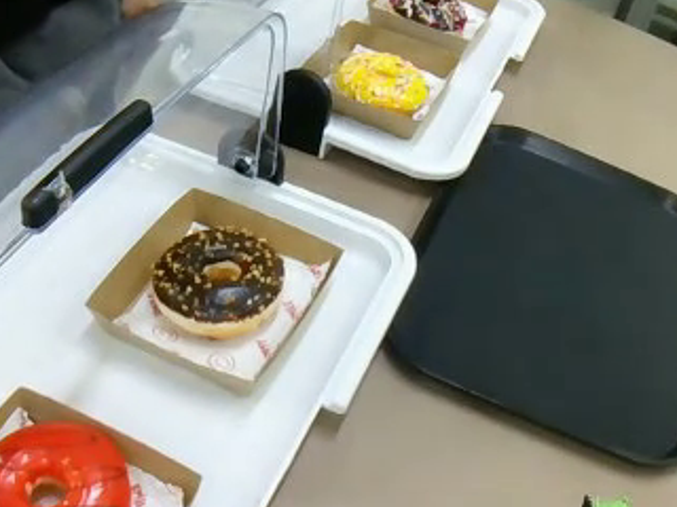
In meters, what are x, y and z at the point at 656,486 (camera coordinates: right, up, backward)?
(0.229, -0.165, -0.500)

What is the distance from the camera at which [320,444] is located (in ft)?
1.60

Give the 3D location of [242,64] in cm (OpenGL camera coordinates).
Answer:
(-6.8, 13.6, -53.6)

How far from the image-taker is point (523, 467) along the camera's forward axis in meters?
0.50

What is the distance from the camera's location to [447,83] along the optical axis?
0.80 metres

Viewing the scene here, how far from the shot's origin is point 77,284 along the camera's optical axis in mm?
545

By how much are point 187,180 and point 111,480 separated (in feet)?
0.97

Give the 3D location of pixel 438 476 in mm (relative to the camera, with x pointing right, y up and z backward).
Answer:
(66, -145, -482)

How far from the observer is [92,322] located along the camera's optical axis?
0.52 m

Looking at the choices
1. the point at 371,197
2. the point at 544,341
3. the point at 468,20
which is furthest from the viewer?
the point at 468,20

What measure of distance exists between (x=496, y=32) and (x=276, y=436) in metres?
0.64

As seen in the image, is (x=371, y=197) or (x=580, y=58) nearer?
(x=371, y=197)

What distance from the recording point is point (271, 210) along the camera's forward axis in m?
0.62

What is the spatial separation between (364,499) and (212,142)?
13.12 inches

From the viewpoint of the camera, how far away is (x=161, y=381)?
1.626 feet

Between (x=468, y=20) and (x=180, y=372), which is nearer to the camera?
(x=180, y=372)

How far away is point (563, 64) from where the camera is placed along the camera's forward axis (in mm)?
913

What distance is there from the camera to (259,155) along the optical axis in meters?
0.59

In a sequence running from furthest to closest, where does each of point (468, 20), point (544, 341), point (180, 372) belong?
point (468, 20) > point (544, 341) > point (180, 372)

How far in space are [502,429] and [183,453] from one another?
0.22m

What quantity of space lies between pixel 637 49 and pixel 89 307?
83.0 cm

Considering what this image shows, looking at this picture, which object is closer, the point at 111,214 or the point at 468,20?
the point at 111,214

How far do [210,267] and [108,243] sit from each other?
0.317 ft
